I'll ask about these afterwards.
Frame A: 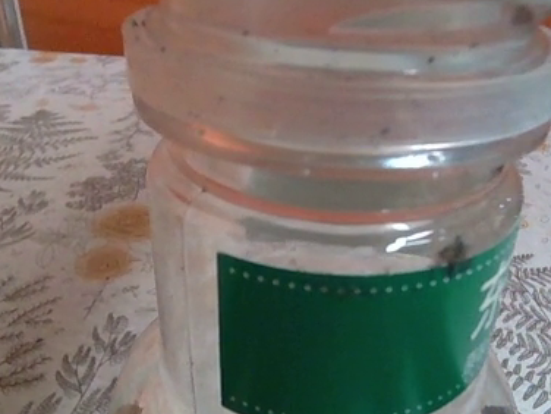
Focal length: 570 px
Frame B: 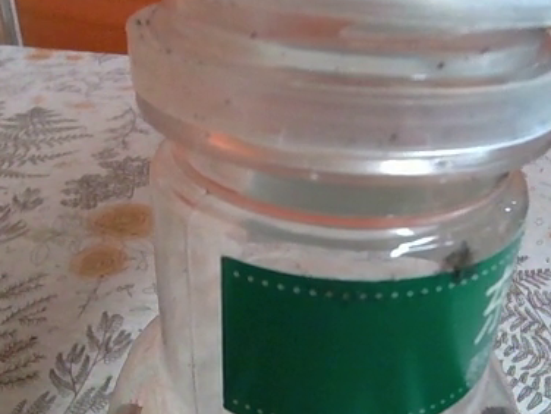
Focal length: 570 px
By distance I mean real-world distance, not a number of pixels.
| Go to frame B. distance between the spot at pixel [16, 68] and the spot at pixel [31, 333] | 44 centimeters |
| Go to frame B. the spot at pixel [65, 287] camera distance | 27 centimeters |
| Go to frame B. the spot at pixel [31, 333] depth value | 24 centimeters |
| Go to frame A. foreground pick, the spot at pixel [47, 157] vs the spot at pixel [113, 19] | the spot at pixel [47, 157] |
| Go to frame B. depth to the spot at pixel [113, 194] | 35 centimeters |
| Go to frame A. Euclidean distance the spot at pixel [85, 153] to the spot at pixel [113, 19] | 34 centimeters |
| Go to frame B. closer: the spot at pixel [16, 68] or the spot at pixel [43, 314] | the spot at pixel [43, 314] |
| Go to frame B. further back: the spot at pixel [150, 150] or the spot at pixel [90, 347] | the spot at pixel [150, 150] |
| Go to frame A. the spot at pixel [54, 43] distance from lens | 72 centimeters |
